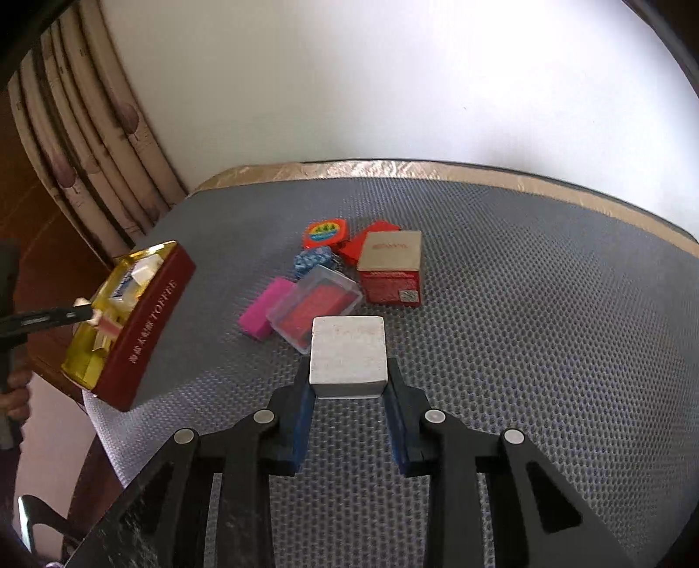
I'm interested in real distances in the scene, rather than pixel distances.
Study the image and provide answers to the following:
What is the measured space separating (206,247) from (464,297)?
0.395 metres

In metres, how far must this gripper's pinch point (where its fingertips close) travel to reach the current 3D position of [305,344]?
0.100

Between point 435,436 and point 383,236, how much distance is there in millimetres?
187

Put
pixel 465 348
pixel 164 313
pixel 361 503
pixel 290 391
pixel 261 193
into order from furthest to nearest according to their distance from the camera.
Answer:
1. pixel 261 193
2. pixel 164 313
3. pixel 465 348
4. pixel 361 503
5. pixel 290 391

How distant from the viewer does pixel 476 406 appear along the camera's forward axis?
17.1 centimetres

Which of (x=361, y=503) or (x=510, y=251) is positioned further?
(x=510, y=251)

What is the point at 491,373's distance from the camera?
0.184 metres

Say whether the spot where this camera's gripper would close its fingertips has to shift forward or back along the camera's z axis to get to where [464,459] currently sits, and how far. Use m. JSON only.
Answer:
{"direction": "back", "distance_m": 0.072}

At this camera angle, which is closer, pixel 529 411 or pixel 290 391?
pixel 290 391

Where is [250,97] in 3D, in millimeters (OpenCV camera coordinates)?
(-220, -443, 448)

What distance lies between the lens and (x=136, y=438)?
8.00 inches

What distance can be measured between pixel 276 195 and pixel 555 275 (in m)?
0.454

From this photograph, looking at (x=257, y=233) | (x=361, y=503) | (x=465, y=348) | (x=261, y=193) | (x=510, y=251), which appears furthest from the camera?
(x=261, y=193)

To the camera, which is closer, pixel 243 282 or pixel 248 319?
pixel 248 319

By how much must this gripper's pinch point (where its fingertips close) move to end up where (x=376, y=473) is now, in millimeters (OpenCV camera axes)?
(18, 86, 30)

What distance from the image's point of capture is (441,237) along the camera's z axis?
11.50 inches

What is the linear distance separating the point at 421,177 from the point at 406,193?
0.053 m

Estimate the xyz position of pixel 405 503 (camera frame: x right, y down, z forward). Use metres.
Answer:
(0.037, 0.138, 0.140)

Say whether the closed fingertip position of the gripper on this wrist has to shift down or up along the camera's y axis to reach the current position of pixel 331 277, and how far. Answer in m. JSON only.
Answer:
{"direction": "up", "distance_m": 0.055}

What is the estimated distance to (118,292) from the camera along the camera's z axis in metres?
0.325

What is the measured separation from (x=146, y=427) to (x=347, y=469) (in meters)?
0.231

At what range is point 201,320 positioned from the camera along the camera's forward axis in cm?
29.6

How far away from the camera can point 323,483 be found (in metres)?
0.160

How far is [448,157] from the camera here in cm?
41.0

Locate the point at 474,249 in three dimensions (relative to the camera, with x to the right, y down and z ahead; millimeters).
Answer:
(135, -52, 269)

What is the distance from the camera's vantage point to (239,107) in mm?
480

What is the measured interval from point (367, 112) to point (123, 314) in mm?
539
